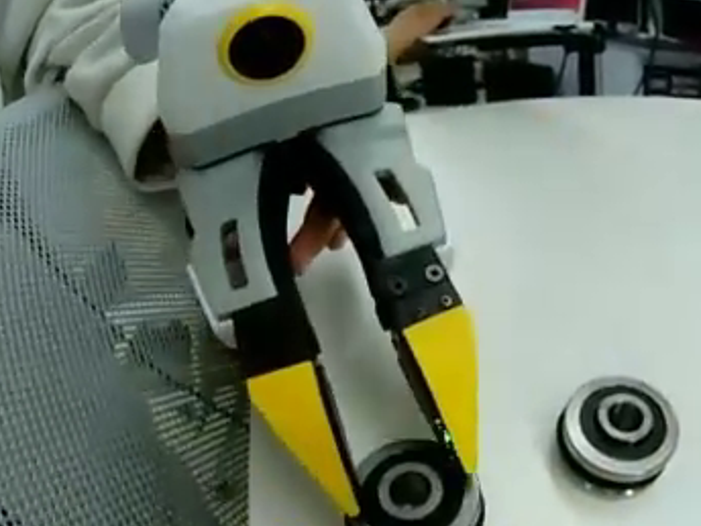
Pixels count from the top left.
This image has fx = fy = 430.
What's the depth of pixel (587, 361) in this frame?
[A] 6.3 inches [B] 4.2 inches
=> [A]
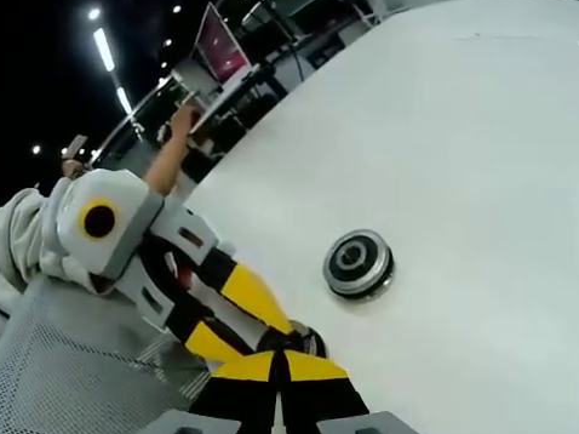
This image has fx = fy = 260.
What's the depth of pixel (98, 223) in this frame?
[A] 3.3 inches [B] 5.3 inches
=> [B]
